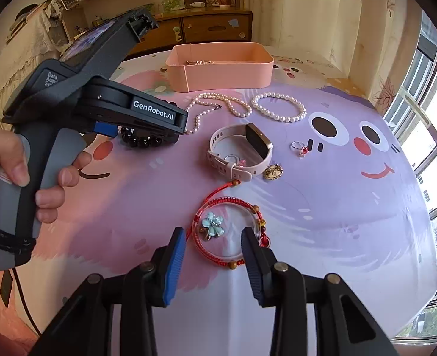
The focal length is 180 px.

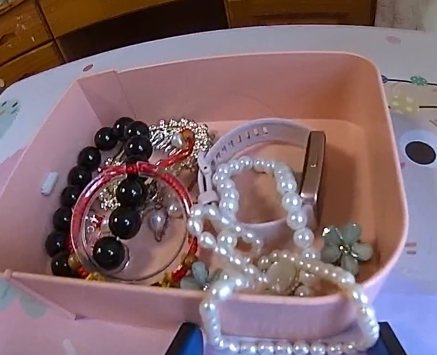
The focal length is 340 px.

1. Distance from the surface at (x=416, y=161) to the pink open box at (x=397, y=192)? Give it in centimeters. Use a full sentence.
The estimated distance from the surface at (x=416, y=161) to the pink open box at (x=397, y=192) is 7.5 cm.
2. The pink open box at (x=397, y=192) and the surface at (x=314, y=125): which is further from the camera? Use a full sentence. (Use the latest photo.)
Checking the pink open box at (x=397, y=192) against the surface at (x=314, y=125), the farther from the camera turns out to be the surface at (x=314, y=125).
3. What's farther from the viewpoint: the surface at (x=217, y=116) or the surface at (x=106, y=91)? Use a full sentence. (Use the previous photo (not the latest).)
Given the surface at (x=217, y=116) and the surface at (x=106, y=91), the farther one from the lens is the surface at (x=217, y=116).
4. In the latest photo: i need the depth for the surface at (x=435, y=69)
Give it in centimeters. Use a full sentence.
Measured from the camera, the surface at (x=435, y=69) is 20.6 cm away.
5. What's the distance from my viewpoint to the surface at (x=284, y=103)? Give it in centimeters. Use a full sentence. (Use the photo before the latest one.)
By my estimate, the surface at (x=284, y=103) is 24.2 cm from the camera.
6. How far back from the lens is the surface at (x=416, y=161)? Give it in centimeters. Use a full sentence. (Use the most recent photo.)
From where the picture was taken, the surface at (x=416, y=161) is about 15.5 cm away.
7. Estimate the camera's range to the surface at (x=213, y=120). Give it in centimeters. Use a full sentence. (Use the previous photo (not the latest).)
Seen from the camera, the surface at (x=213, y=120) lies at a depth of 22.4 cm.
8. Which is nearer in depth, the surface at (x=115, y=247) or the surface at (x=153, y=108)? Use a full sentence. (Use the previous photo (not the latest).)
Looking at the surface at (x=115, y=247) and the surface at (x=153, y=108), what sits nearer the lens is the surface at (x=153, y=108).
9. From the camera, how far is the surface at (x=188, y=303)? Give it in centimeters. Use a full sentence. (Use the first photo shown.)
The surface at (x=188, y=303) has a depth from the camera of 12.0 cm.
